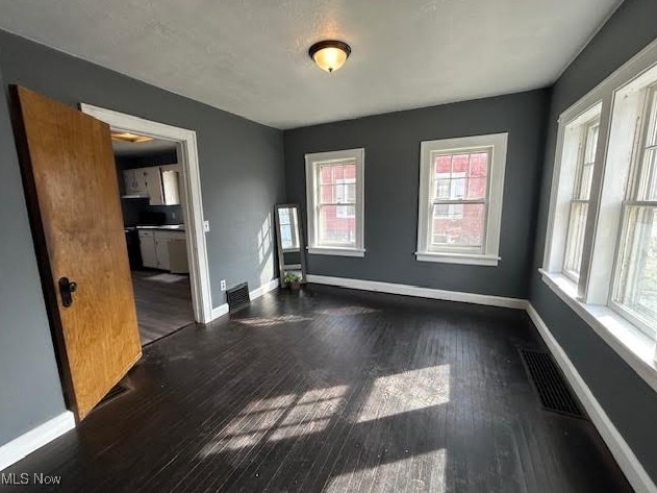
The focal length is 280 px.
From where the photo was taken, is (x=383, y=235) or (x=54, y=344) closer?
(x=54, y=344)

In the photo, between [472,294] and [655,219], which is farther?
[472,294]

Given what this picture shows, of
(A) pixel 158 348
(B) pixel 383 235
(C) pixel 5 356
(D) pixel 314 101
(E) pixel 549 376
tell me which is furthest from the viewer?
(B) pixel 383 235

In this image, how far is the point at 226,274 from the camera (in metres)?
3.63

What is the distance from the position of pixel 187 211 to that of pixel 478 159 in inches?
138

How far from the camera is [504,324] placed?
310 centimetres

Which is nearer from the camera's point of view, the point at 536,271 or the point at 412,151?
the point at 536,271

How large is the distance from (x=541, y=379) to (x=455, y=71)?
8.83 feet

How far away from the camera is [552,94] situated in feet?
9.70

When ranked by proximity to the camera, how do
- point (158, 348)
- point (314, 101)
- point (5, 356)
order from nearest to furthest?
point (5, 356)
point (158, 348)
point (314, 101)

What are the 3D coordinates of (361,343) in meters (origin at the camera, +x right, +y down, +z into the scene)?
(0.33, 0.96, 2.79)

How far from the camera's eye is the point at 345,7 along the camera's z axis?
5.40 ft

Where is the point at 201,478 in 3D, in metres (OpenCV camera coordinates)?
(-0.66, 1.20, 1.45)

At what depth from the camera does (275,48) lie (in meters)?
2.07

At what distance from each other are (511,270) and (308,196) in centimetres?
300

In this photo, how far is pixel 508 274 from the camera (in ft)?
11.5

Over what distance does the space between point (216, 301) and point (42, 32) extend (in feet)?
8.84

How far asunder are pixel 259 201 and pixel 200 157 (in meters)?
1.11

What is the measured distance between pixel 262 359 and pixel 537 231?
328 cm

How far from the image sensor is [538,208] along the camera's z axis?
127 inches

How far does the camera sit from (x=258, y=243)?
13.7 ft

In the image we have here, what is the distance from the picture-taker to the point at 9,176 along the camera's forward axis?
156cm

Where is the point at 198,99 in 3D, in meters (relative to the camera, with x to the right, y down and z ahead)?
(-1.42, -1.60, 3.07)
